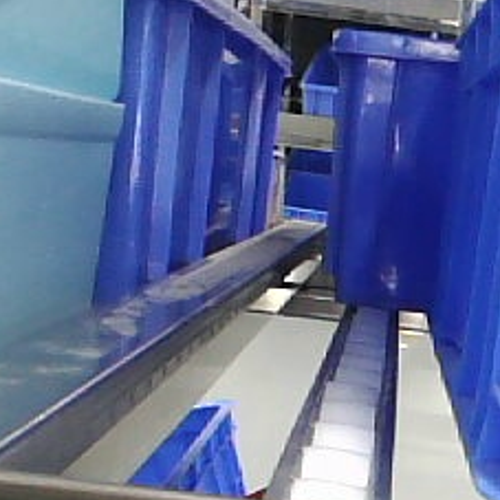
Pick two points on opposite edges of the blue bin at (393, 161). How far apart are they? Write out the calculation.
Physical size ~ 17.1 cm
Opposite edges: (392, 307), (395, 36)
Size in pixels = sqrt((395 - 392)**2 + (307 - 36)**2) = 271 px
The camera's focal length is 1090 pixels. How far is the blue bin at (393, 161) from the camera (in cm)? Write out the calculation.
Distance from the camera = focal length * physical size / size in pixels = 1090 * 17.1 / 271 = 68.8 cm
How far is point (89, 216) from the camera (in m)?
0.515
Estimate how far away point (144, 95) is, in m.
0.533
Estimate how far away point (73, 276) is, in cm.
50.6
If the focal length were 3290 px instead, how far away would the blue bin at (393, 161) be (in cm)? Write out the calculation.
Distance from the camera = focal length * physical size / size in pixels = 3290 * 17.1 / 271 = 207.6 cm
